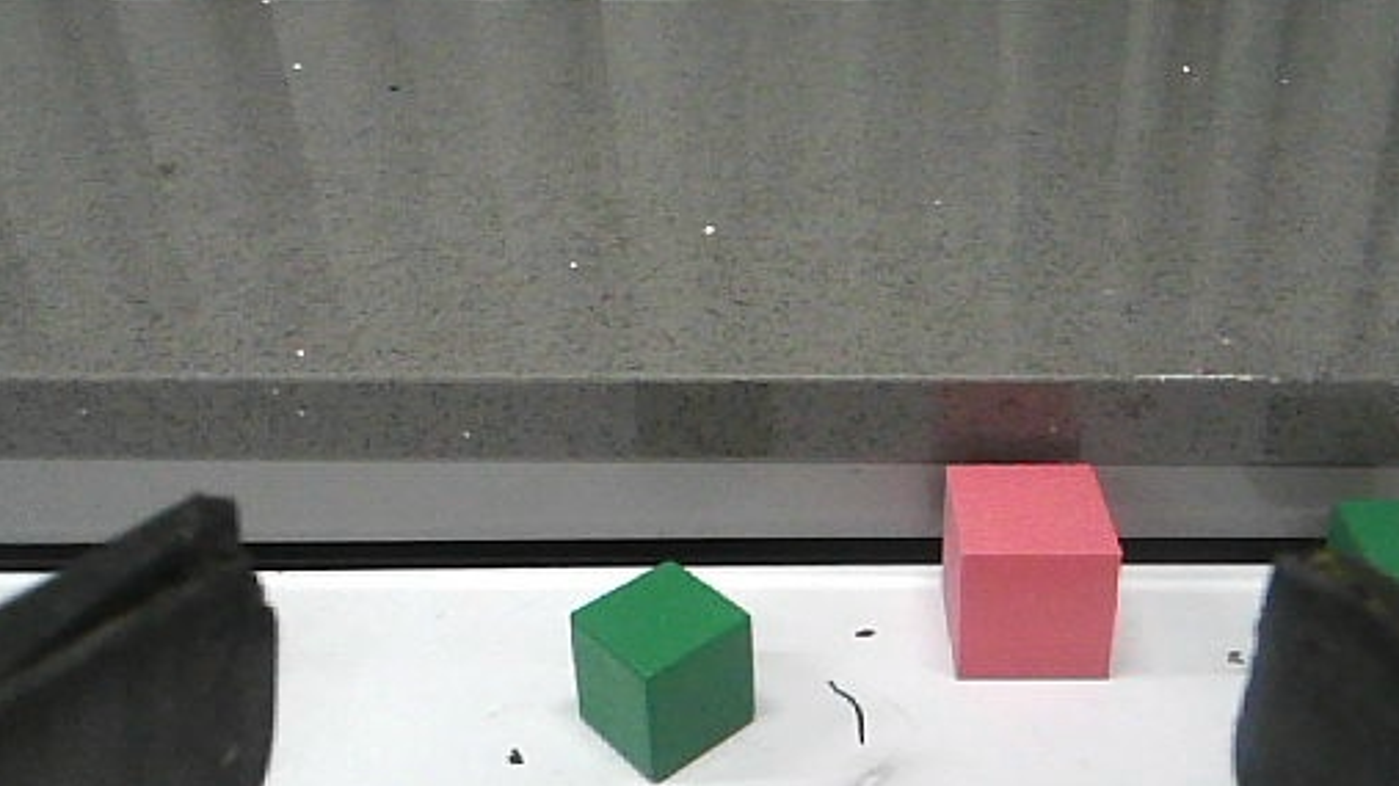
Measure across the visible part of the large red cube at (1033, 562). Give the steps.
Actual size ≈ 8.1 cm
Opposite edges: (1033, 467), (1033, 677)
Apparent size = 677 − 467 = 210 px
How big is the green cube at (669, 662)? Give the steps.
Actual size ≈ 7.4 cm
Opposite edges: (583, 718), (745, 613)
Apparent size = √((745 − 583)² + (718 − 613)²) = 193 px
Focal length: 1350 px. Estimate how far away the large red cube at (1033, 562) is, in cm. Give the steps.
Distance = focal length × actual size / apparent size = 1350 × 8.1 / 210 = 52.1 cm
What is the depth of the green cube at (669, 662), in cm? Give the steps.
Distance = focal length × actual size / apparent size = 1350 × 7.4 / 193 = 51.8 cm
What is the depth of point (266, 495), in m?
0.582
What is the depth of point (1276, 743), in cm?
9.4
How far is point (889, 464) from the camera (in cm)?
56.9
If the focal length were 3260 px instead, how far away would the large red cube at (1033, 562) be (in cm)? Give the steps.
Distance = focal length × actual size / apparent size = 3260 × 8.1 / 210 = 125.7 cm
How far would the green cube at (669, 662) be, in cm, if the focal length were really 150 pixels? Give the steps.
Distance = focal length × actual size / apparent size = 150 × 7.4 / 193 = 5.8 cm
